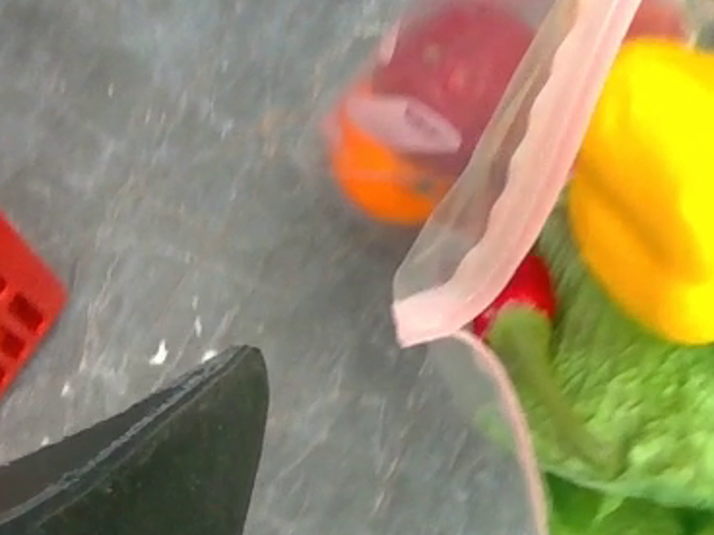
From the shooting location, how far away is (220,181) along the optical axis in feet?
1.53

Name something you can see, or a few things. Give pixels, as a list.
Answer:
- stiffer zipper (557, 62)
- light food (703, 179)

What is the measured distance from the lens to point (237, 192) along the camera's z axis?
46.4 centimetres

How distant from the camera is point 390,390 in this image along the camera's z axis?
1.382ft

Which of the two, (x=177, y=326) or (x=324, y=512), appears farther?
(x=177, y=326)

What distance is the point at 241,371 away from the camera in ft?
0.46

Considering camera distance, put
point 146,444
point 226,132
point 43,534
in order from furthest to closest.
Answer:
1. point 226,132
2. point 146,444
3. point 43,534

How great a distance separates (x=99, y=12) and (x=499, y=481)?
0.34 meters

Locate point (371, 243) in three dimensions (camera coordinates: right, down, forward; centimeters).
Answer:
(0.9, -1.3, 44.7)

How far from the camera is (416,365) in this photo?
424mm

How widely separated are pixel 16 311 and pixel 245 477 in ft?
0.98

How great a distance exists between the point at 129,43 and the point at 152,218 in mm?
109

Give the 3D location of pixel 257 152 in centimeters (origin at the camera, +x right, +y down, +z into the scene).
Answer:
(-5.2, -6.3, 47.1)

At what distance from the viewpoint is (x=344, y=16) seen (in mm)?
494

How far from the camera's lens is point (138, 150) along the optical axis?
18.83 inches

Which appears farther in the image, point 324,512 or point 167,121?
point 167,121

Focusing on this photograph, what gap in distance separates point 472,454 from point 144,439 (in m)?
0.32

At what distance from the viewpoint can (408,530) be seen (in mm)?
399
